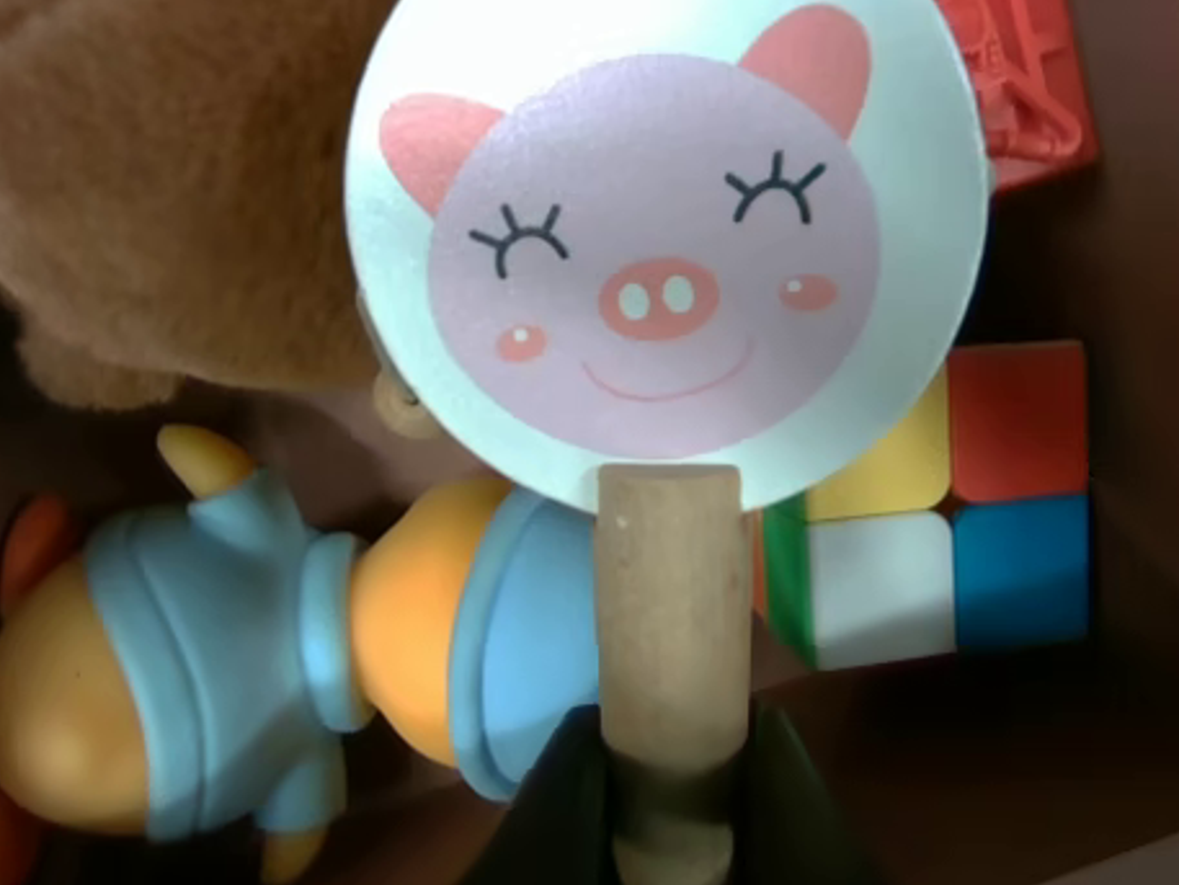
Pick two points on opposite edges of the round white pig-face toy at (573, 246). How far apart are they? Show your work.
True size: about 5.3 cm
Edge pixels: (354, 246), (976, 246)
Size in pixels = 976 - 354 = 622 px
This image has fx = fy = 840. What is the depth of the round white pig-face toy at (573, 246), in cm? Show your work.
Distance = focal length * true size / size in pixels = 840 * 5.3 / 622 = 7.2 cm
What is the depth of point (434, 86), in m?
0.066
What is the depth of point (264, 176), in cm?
9.2
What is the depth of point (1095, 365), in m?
0.129
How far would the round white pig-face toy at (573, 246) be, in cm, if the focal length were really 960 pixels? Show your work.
Distance = focal length * true size / size in pixels = 960 * 5.3 / 622 = 8.2 cm
